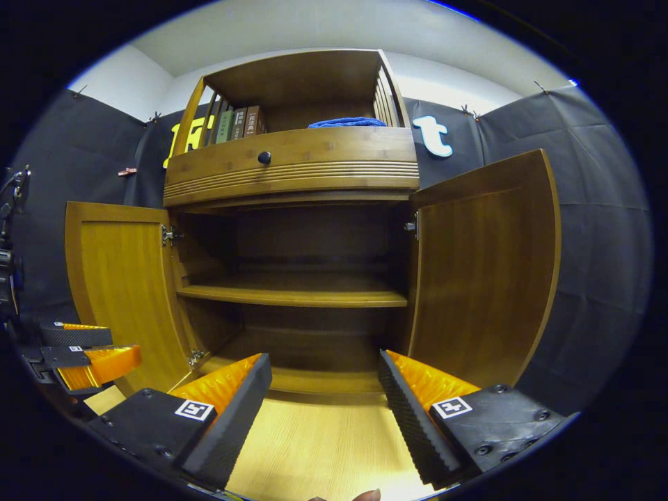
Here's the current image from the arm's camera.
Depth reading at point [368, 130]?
About 38.0 cm from the camera.
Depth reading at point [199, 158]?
About 38.3 cm from the camera.
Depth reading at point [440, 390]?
About 8.1 cm from the camera.
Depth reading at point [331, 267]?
About 81.3 cm from the camera.
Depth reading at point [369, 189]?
About 39.7 cm from the camera.
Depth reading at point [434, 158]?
About 94.0 cm from the camera.
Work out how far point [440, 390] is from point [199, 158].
Roughly 55.1 cm.
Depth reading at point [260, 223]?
It's 79.2 cm away.
